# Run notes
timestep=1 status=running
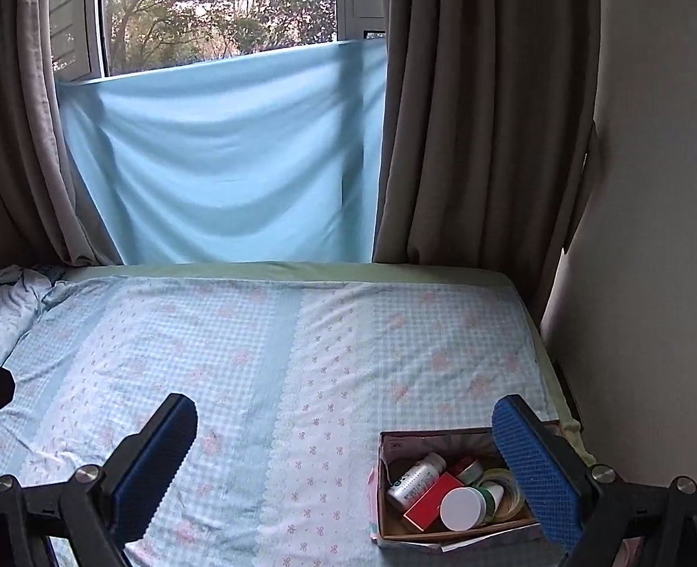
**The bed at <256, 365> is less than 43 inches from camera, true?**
yes

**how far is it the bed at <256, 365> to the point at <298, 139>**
~27.5 inches

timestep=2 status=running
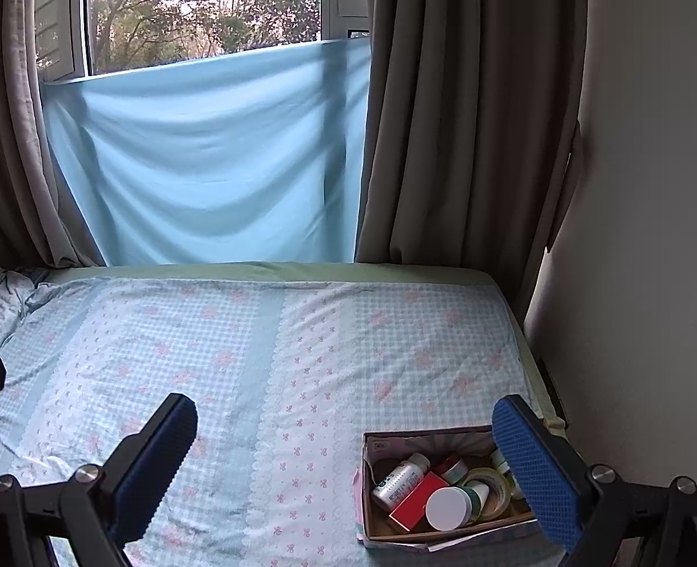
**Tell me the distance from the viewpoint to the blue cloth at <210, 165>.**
~41.7 inches

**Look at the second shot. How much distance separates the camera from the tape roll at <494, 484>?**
~19.0 inches

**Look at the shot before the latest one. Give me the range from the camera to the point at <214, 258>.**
~50.9 inches

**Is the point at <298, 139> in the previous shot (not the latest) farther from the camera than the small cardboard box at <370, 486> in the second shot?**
yes

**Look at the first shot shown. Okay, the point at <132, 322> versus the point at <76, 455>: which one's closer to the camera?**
the point at <76, 455>

